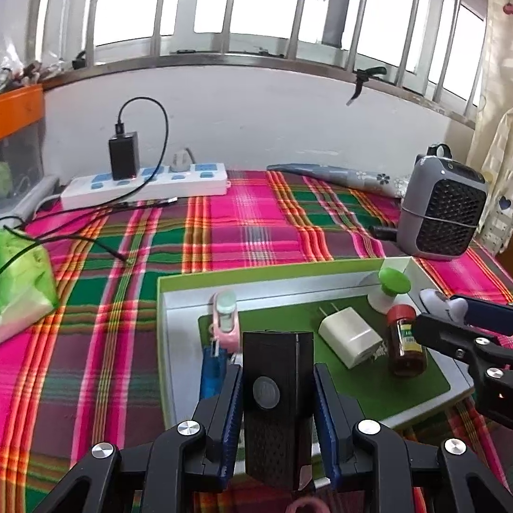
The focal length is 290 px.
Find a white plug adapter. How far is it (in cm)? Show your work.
Position in the image: (344, 329)
Endpoints: (332, 349), (366, 321)
Apparent span = sqrt((366 - 332)^2 + (349 - 321)^2) = 44 px
True span ≈ 3.4 cm
Distance = focal length * true span / apparent span = 290 * 3.4 / 44 = 22.4 cm
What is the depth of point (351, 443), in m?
0.073
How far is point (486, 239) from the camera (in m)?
0.806
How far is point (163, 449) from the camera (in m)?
0.066
